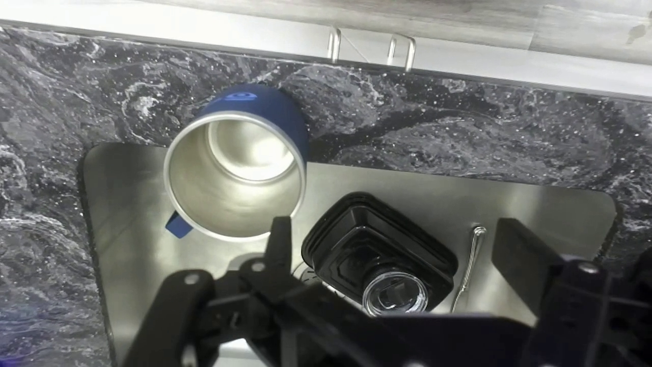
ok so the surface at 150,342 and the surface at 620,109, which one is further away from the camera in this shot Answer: The surface at 620,109
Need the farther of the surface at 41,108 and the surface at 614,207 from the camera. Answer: The surface at 614,207
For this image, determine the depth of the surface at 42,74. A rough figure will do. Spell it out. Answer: Thirty centimetres
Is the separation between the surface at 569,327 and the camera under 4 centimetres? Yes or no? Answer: No
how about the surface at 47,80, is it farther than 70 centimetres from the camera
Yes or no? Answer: No
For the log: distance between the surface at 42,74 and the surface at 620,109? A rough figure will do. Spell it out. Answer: Forty-eight centimetres
